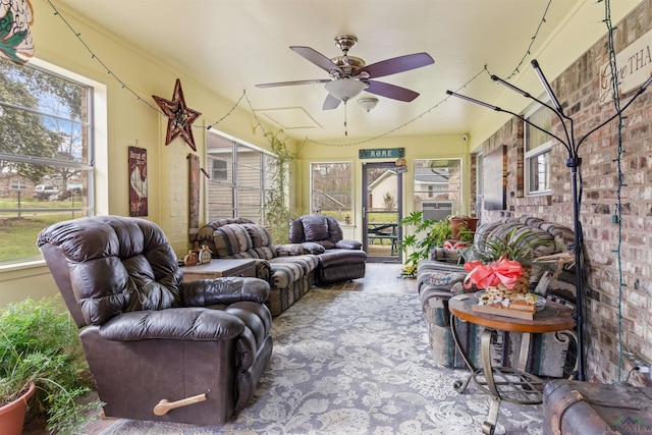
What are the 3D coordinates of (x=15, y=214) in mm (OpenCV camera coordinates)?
(-2032, -20, 2303)

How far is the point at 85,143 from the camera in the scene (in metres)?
2.78

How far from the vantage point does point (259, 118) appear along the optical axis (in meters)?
5.48

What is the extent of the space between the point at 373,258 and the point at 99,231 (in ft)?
19.0

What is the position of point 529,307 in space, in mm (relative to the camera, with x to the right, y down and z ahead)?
(983, 434, 1700)

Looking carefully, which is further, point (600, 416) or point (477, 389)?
point (477, 389)

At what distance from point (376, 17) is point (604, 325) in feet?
8.02

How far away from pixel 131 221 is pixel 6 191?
80 cm

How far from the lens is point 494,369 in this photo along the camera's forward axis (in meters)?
2.29

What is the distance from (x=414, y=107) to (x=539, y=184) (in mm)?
2007

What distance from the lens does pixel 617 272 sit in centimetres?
186

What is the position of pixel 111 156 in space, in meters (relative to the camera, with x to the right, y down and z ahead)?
(-1.73, -0.49, 2.84)

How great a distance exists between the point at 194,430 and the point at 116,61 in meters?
2.79

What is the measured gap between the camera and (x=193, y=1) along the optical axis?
237 cm

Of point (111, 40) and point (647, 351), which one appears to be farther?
point (111, 40)

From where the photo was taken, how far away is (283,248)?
16.1 feet

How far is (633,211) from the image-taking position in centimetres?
175

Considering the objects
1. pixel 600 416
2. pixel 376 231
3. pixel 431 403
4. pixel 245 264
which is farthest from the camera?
pixel 376 231

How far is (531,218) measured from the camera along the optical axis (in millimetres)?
3164

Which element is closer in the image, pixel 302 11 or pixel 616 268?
pixel 616 268

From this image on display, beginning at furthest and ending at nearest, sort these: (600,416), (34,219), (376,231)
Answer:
(376,231)
(34,219)
(600,416)

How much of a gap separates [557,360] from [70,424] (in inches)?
106

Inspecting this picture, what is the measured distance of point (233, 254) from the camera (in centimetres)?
393
